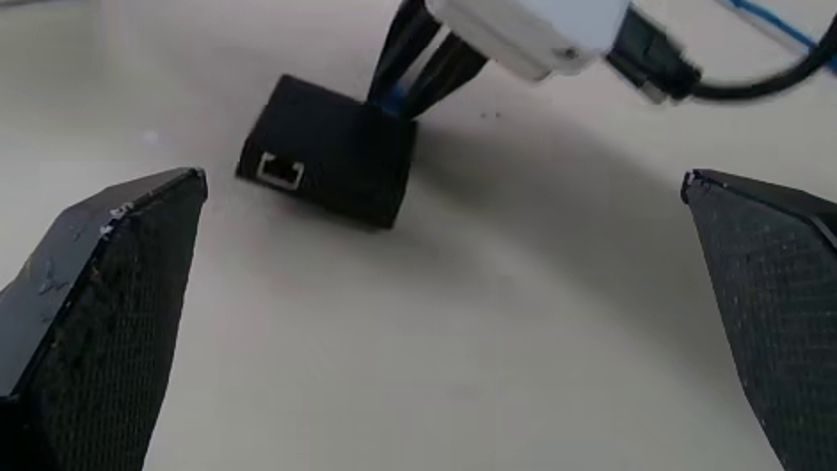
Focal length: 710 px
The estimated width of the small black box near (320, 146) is five centimetres.
